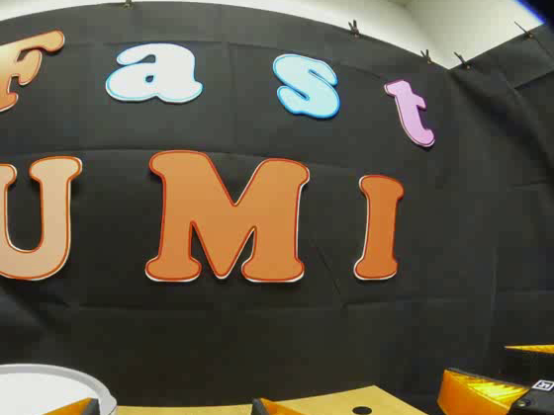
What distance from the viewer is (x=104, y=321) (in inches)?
20.14

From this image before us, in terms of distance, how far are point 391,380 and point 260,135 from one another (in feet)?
2.526

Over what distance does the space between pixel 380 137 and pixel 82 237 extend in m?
0.760

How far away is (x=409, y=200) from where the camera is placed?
0.793 metres

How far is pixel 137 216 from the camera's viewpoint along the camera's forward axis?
57.1 cm

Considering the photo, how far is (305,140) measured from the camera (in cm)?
72.5

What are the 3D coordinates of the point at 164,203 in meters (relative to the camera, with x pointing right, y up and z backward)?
(-0.219, 0.013, -0.595)

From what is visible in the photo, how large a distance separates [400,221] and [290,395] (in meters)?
0.541

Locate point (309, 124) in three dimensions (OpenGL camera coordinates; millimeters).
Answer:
(87, 222, -737)

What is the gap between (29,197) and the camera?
0.496 m

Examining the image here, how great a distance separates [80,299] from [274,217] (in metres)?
0.442

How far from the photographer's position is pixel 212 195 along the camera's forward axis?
628 mm

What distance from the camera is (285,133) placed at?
0.714 m

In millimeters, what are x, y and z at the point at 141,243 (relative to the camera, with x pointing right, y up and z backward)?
(-260, -77, -568)

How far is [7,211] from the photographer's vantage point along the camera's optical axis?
473 mm

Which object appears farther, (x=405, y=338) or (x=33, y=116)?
(x=405, y=338)

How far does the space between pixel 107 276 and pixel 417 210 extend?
2.538 feet

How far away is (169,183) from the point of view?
606 mm

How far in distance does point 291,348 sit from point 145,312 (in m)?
0.335

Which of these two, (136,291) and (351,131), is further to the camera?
(351,131)
